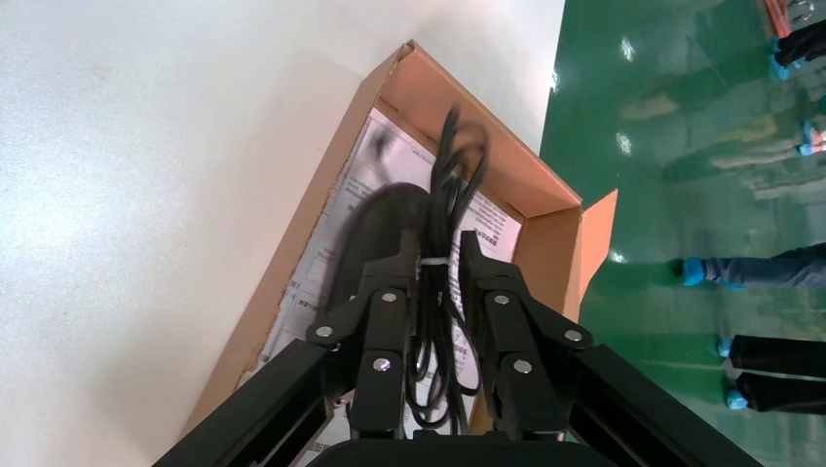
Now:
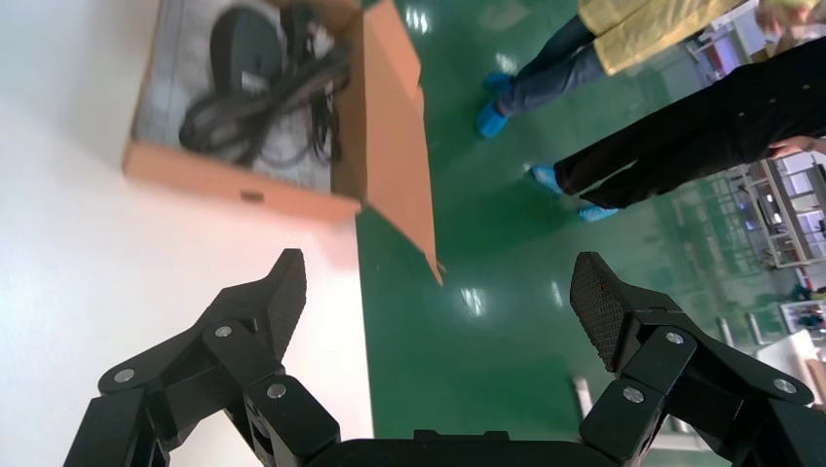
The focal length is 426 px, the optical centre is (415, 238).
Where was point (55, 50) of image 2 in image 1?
[136, 240]
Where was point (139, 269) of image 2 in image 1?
out of view
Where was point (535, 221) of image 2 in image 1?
[630, 355]
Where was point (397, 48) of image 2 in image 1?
[596, 240]
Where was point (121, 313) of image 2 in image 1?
out of view
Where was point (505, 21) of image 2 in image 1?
[656, 121]
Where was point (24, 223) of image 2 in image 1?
out of view
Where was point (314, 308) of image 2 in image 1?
out of view
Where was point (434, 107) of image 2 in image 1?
hidden
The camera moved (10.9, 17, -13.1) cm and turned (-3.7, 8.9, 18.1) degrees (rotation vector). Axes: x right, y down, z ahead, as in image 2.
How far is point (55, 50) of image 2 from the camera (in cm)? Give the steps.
In image 1: (136, 240)
Lens distortion: small
With the camera's turn undone = (136, 240) rotated by (3.7, -8.9, -18.1) degrees = (45, 320)
Parallax in y = 320 − 50 = 270 px
Pixels from centre = 320 − 238 = 82 px
Depth = (focal length × move down − pixels from centre × move ahead) / parallax = (426 × 17 − 82 × (-13.1)) / 270 = (7242 − (-1074.2)) / 270 = 8316.2 / 270 = 30.8 cm
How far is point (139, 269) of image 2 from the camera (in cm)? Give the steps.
In image 1: out of view, so can't triangulate
Estimated depth ≈ 29.6 cm
